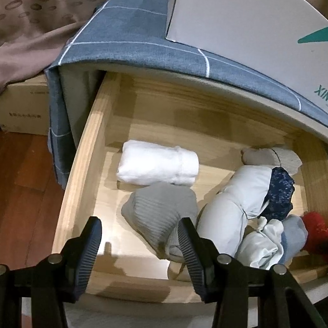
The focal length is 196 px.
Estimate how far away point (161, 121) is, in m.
0.300
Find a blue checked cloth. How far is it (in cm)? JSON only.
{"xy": [130, 31], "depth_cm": 17.0}
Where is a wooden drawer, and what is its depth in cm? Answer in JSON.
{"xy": [91, 153], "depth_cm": 18.1}
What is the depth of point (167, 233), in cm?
19.1
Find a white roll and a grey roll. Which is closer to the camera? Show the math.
White roll: pixel (158, 167), depth ~ 21.4 cm
Grey roll: pixel (161, 216), depth ~ 19.2 cm
Depths: 19.2 < 21.4
Closer: grey roll
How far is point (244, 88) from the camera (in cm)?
15.4
